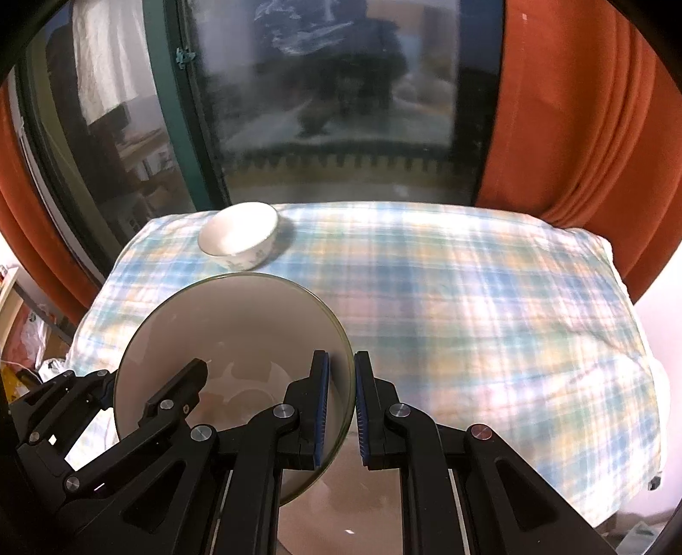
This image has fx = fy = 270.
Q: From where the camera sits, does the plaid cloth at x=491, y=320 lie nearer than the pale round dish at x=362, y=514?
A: Nope.
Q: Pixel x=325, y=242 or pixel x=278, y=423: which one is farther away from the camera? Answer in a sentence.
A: My answer is pixel x=325, y=242.
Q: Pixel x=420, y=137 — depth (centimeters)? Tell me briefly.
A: Close to 55.2 centimetres.
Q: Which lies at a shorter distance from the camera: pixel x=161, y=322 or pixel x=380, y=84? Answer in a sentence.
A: Pixel x=161, y=322 is in front.
